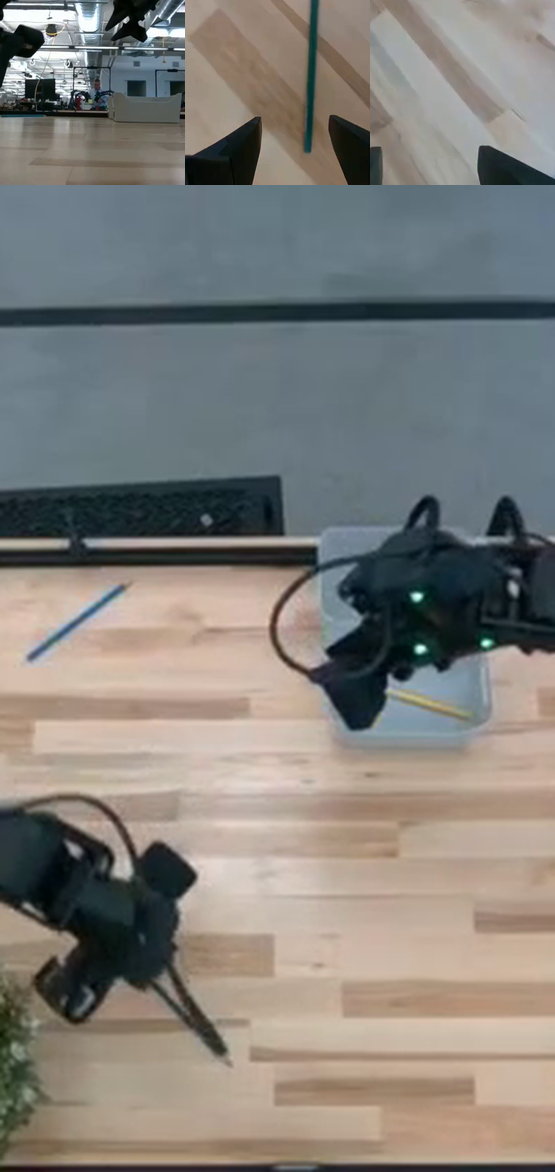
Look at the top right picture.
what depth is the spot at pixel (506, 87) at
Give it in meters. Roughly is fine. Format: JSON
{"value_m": 0.38}
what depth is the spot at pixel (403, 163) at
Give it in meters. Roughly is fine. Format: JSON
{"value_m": 0.36}
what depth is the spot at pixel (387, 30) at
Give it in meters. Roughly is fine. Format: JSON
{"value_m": 0.46}
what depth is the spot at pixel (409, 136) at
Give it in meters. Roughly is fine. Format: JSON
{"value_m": 0.37}
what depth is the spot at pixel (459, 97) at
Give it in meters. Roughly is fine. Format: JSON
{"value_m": 0.38}
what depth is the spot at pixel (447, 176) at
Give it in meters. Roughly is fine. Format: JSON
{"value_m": 0.34}
